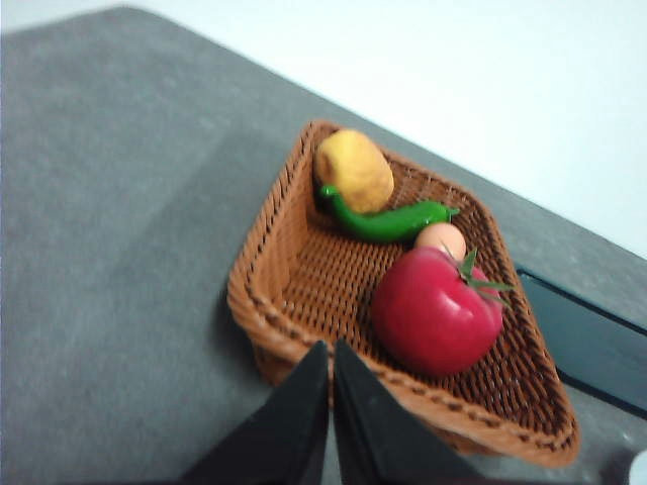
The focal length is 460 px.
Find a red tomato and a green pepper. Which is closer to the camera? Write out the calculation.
Red tomato: at (435, 323), depth ~ 25.7 cm
Green pepper: at (398, 224), depth ~ 39.4 cm
Compare the depths: 25.7 < 39.4
Closer to the camera: red tomato
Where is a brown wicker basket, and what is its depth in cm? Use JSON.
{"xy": [304, 280], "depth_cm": 32.2}
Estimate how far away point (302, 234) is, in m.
0.353
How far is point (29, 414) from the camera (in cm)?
18.8
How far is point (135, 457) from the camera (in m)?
0.194
